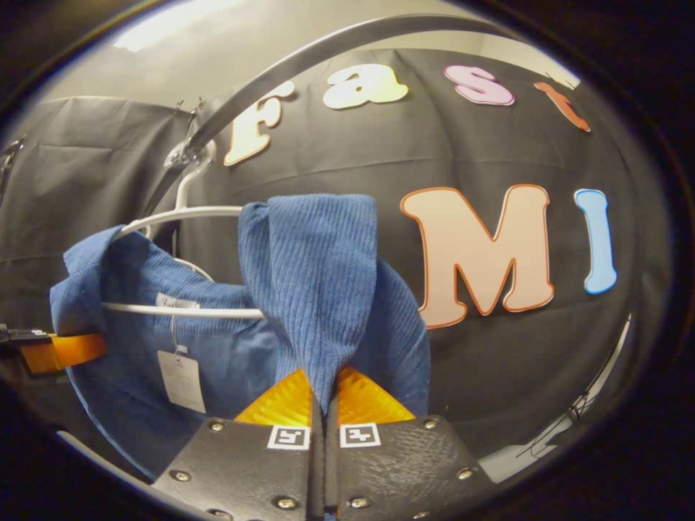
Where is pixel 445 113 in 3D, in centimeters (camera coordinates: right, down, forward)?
(25.0, -40.1, 42.0)

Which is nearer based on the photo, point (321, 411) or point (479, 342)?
point (321, 411)

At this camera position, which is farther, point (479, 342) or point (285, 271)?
point (479, 342)

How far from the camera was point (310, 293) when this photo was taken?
0.121 meters

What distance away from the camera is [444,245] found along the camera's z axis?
0.424 m

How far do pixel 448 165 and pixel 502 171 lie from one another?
0.129 metres

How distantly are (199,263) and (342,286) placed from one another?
610 mm

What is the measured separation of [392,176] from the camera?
45.1cm

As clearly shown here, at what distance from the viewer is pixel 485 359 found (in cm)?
39.9

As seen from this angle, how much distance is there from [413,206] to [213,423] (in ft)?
1.510

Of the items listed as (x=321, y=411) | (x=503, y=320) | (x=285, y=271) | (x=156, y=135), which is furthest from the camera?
(x=156, y=135)

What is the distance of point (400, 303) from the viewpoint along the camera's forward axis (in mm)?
152

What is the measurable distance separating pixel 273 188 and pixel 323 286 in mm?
472

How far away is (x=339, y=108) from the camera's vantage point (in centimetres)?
49.0

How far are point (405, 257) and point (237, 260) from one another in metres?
0.401

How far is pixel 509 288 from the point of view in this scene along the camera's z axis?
1.293ft

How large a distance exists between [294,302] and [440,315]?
387mm

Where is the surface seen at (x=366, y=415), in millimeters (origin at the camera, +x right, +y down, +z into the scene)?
(10, 74, 77)

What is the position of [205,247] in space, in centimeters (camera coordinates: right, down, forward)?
(-39.5, -4.3, 56.5)

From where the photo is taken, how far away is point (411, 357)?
0.147 metres

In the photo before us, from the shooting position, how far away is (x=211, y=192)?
56.2 centimetres

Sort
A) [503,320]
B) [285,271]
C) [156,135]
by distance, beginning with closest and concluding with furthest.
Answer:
[285,271]
[503,320]
[156,135]

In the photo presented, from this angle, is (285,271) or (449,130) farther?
(449,130)
